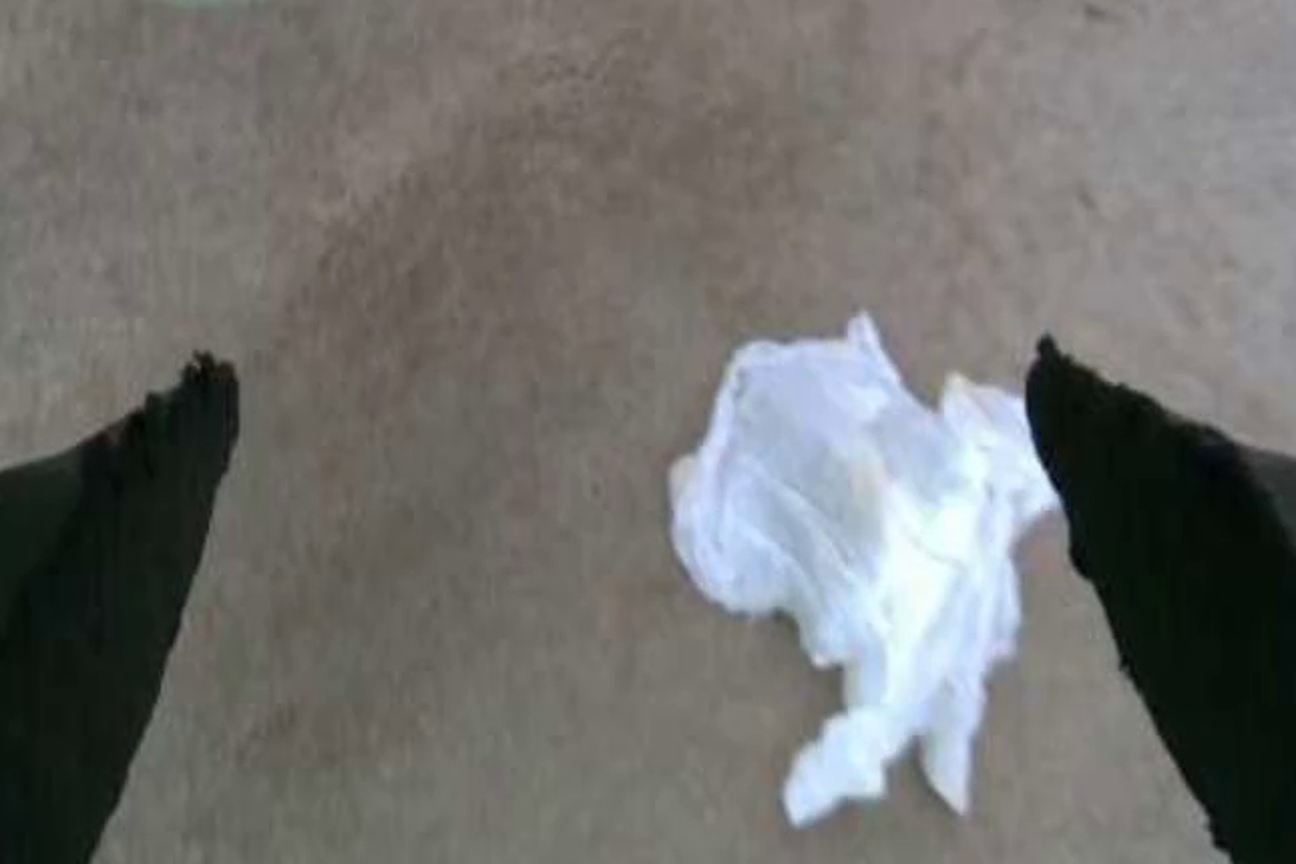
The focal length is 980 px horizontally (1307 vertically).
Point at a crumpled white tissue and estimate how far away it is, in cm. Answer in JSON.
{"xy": [860, 561], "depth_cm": 26.2}
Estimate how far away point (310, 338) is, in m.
0.309
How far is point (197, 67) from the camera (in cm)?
33.8
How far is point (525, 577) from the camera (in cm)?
28.3
